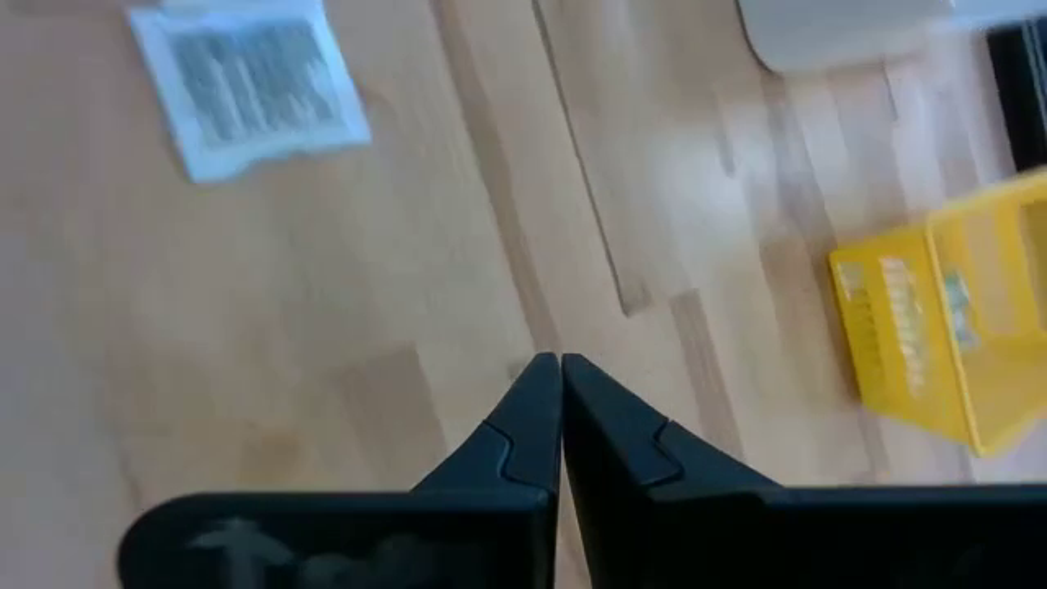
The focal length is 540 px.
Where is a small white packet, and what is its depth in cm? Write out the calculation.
Location: (256, 89)
Edges: (160, 98), (340, 52)
Size in pixels = √((340 − 160)² + (98 − 52)²) = 186 px
True size ≈ 5.6 cm
Depth = focal length × true size / size in pixels = 540 × 5.6 / 186 = 16.3 cm
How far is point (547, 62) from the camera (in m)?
0.215
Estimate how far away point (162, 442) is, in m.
0.152
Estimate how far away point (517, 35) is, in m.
0.210
